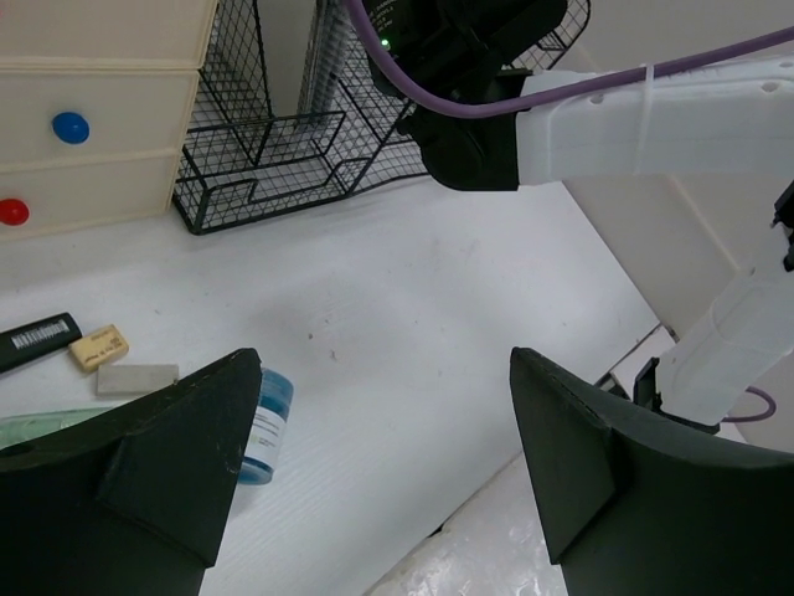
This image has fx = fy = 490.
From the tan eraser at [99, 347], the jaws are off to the right as seen in the photo.
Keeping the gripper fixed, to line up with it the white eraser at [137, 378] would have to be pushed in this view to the right.
